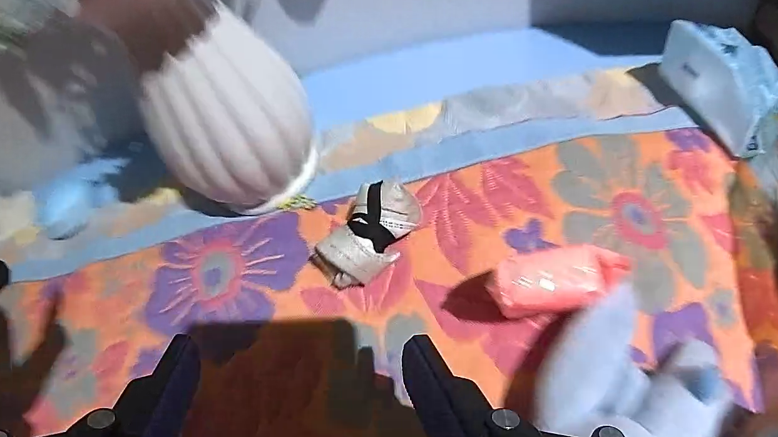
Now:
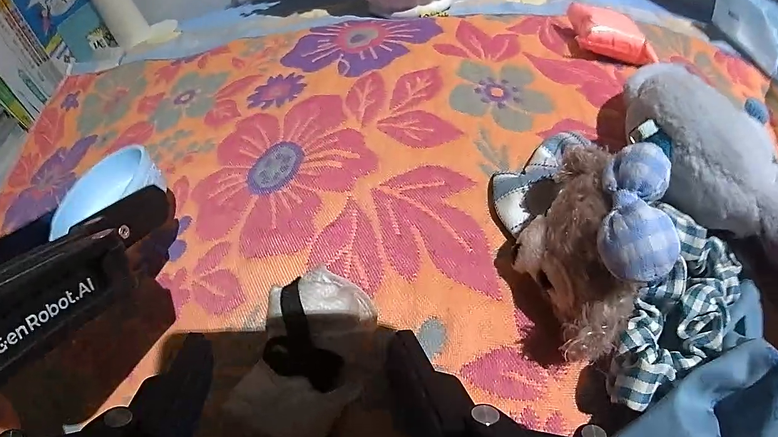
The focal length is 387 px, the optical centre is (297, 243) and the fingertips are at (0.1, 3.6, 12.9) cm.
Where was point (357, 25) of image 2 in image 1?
[211, 242]
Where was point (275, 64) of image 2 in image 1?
[138, 323]
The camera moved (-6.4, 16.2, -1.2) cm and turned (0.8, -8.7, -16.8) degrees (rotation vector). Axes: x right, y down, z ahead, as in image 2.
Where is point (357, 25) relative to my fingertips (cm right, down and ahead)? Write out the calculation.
In image 1: (211, 242)
Lens distortion: too large to triangulate
Estimated depth ~ 26.3 cm
Right of the camera ~ 4.7 cm
Down from the camera ~ -16.9 cm
From the fingertips = (right, down, depth) - fingertips = (4.7, -16.9, 26.3) - (0.1, 3.6, 12.9) = (4.6, -20.5, 13.4) cm
Between the fingers? no
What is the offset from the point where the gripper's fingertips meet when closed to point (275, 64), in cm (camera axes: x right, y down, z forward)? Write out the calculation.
In image 1: (138, 323)
Lens distortion: too large to triangulate
Estimated depth ~ 26.4 cm
Right of the camera ~ -1.6 cm
Down from the camera ~ -13.3 cm
From the fingertips = (right, down, depth) - fingertips = (-1.6, -13.3, 26.4) - (0.1, 3.6, 12.9) = (-1.7, -16.9, 13.5) cm
Between the fingers? no
